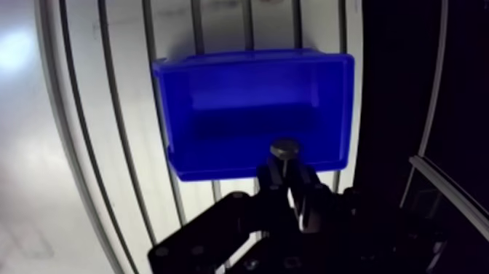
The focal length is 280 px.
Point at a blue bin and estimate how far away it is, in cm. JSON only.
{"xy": [248, 98], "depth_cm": 28.7}
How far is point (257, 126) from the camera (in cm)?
29.7
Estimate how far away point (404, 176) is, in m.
1.465
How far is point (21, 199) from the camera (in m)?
0.325
